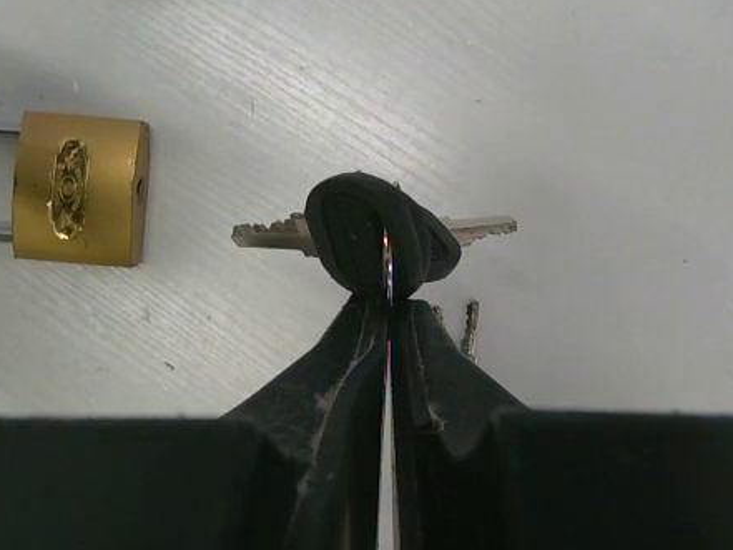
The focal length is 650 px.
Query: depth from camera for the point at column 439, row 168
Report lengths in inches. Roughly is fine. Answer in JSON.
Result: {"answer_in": 10}
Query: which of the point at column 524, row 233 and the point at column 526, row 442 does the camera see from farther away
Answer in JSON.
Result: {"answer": "point at column 524, row 233"}
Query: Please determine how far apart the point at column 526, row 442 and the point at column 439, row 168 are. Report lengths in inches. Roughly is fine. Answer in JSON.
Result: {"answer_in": 9}
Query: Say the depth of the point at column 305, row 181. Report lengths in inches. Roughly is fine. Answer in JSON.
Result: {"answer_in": 10}
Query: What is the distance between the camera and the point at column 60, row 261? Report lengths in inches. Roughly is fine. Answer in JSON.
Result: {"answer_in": 10}
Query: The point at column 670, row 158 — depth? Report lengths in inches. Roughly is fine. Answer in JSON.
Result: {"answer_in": 10}
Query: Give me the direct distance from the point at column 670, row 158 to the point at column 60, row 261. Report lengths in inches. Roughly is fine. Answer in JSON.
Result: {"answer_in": 10}
